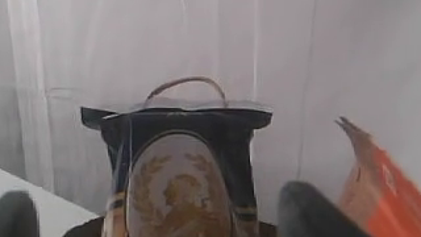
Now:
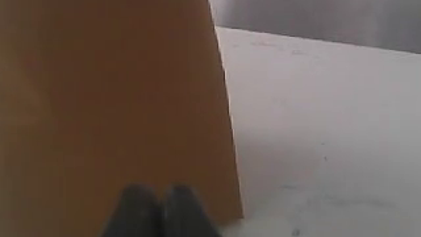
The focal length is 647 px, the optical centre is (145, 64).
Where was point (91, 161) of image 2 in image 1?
out of view
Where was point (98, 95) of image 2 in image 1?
out of view
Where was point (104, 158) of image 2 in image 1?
out of view
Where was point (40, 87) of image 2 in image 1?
out of view
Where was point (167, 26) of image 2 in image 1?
out of view
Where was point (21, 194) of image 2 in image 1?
out of view
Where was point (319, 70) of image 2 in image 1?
out of view
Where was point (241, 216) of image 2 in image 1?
out of view
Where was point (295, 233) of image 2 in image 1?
out of view
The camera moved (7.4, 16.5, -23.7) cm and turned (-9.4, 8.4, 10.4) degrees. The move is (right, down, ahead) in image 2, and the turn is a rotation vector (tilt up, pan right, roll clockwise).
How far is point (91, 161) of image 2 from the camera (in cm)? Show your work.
Same point in image 1: out of view, so can't triangulate
Depth ≈ 46.3 cm
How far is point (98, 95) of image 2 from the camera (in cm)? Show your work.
Same point in image 1: out of view, so can't triangulate
Depth ≈ 43.7 cm
